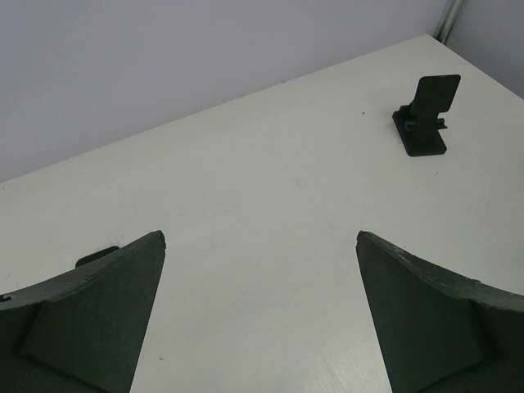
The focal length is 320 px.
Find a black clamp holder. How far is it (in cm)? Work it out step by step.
Position in the image: (417, 122)
Endpoints: (415, 156), (430, 76)
Size in pixels = sqrt((430 - 415)**2 + (156 - 76)**2) = 81 px
Actual size ~ 13.5 cm
Depth = focal length * actual size / size in pixels = 320 * 13.5 / 81 = 53.3 cm
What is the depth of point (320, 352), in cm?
41.6
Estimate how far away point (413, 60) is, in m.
0.727
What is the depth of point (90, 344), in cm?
8.7
